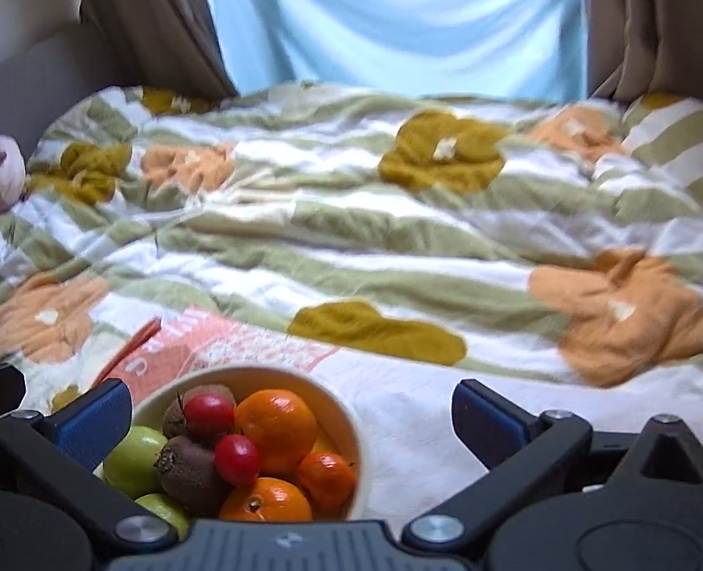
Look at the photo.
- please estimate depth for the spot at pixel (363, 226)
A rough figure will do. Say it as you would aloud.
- eight hundred forty-nine millimetres
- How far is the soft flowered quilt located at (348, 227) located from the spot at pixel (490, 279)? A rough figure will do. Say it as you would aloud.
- two hundred sixty-eight millimetres
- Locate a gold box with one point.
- not in this picture
